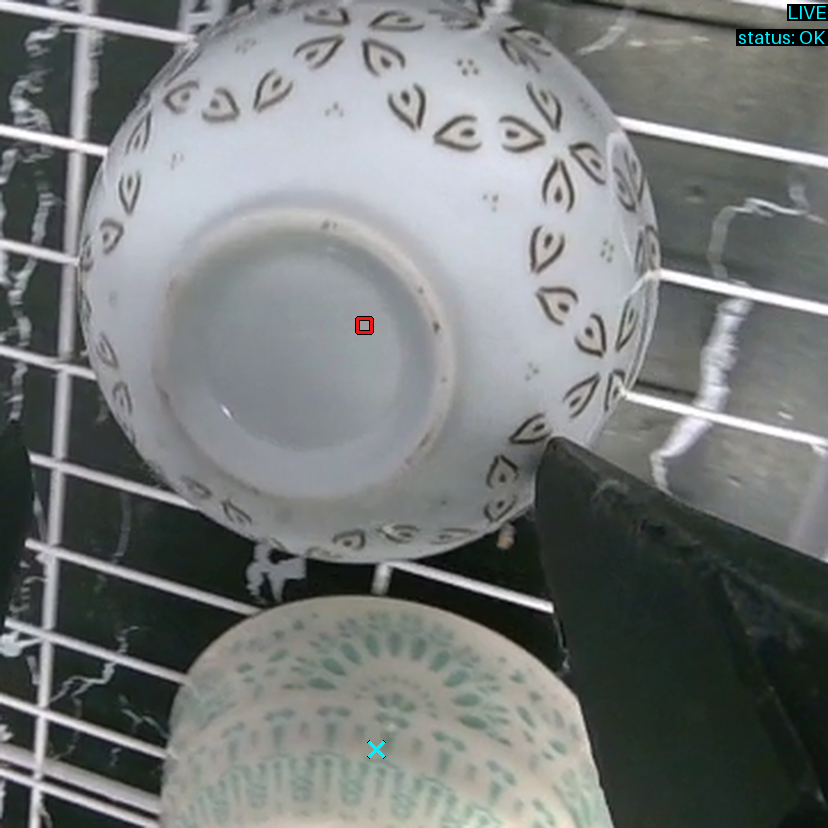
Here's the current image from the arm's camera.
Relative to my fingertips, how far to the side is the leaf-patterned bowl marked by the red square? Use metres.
0.013 meters to the right

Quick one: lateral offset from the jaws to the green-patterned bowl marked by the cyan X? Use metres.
0.019 meters to the right

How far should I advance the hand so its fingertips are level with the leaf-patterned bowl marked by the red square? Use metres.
0.006 meters

